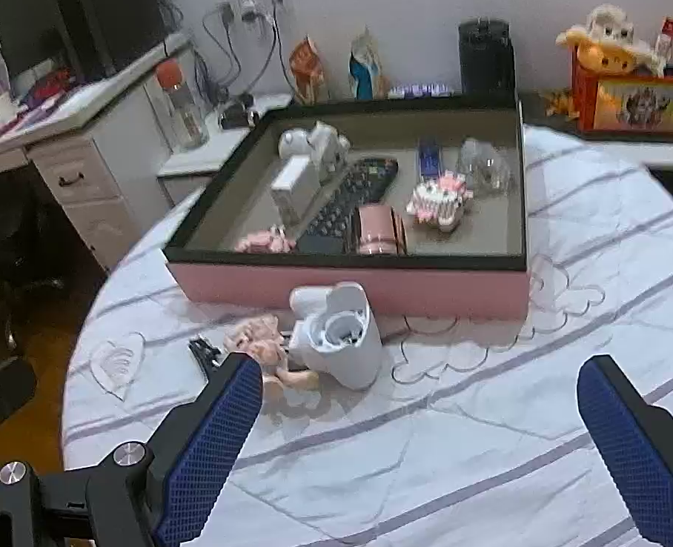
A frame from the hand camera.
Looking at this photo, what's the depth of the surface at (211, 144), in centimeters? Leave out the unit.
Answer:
123.6
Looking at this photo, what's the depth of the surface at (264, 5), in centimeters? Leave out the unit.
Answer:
115.7
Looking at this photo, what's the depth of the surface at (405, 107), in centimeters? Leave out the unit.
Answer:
45.1
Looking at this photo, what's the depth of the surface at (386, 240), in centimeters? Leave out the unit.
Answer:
32.1
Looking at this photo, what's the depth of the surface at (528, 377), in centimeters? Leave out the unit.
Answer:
26.3
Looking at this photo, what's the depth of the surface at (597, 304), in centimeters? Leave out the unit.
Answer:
28.2
